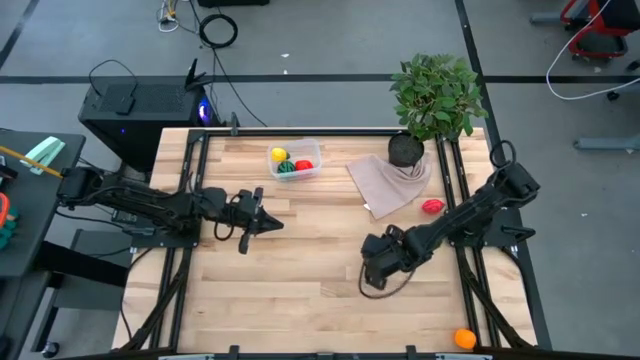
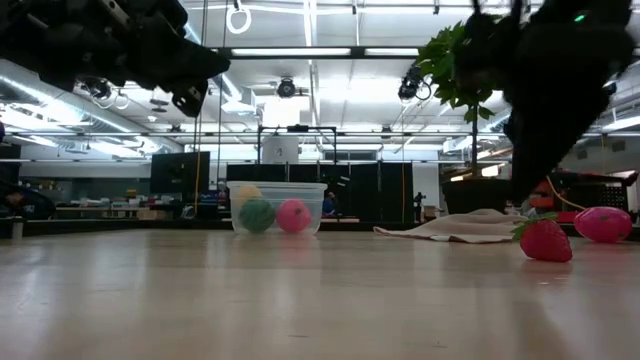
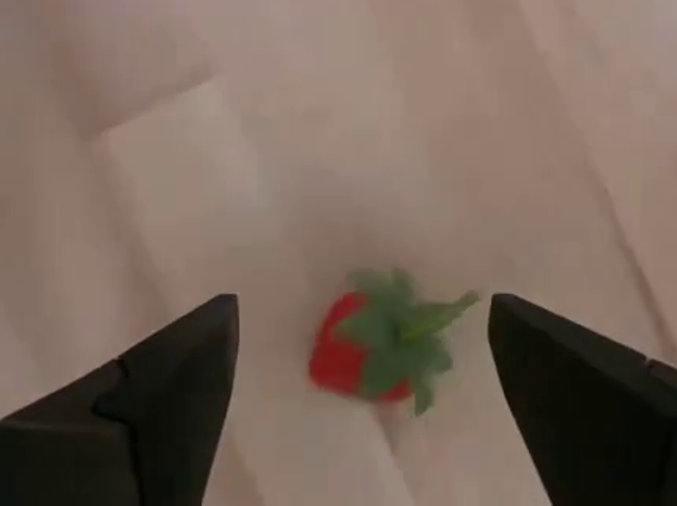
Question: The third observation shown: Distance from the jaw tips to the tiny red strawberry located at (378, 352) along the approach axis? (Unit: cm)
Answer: 3.7 cm

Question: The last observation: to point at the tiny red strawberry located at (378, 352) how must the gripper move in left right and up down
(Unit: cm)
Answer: right 0.6 cm, down 3.5 cm

